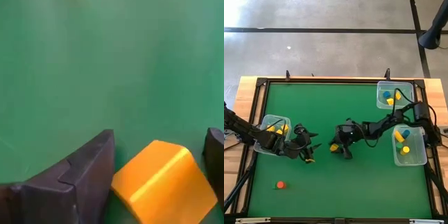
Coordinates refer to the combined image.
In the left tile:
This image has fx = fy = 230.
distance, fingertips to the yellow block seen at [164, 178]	0.029 m.
